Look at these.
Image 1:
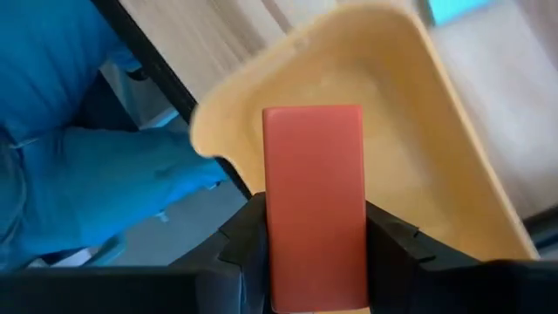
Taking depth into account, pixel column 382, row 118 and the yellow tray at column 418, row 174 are 2.1 inches apart.
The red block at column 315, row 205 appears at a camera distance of 3.3 inches.
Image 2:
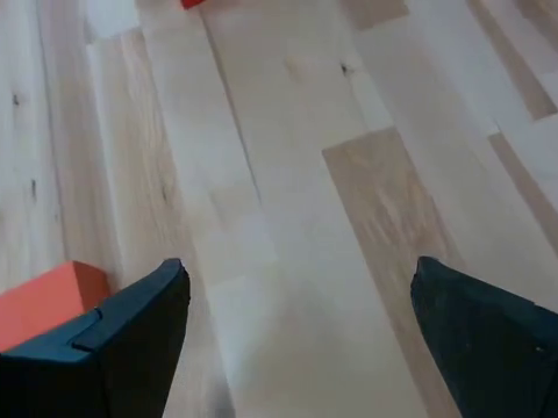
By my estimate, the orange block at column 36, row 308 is 6.9 inches from the camera.
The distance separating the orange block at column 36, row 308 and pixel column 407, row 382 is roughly 7.1 inches.
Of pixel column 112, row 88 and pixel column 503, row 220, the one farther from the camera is pixel column 112, row 88.
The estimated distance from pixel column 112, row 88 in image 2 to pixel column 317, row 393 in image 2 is 9.2 inches.
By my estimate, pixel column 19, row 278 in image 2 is 8.5 inches from the camera.
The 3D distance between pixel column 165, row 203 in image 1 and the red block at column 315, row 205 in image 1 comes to 20.2 inches.
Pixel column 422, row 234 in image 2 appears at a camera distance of 7.9 inches.
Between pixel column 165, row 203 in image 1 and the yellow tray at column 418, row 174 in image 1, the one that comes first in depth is the yellow tray at column 418, row 174 in image 1.
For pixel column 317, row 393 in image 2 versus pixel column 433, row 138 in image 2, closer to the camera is pixel column 317, row 393 in image 2.
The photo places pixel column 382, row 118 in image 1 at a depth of 8.6 inches.
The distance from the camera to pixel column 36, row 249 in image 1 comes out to 18.8 inches.
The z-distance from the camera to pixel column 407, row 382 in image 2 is 7.0 inches.
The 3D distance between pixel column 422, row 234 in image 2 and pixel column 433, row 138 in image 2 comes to 2.3 inches.
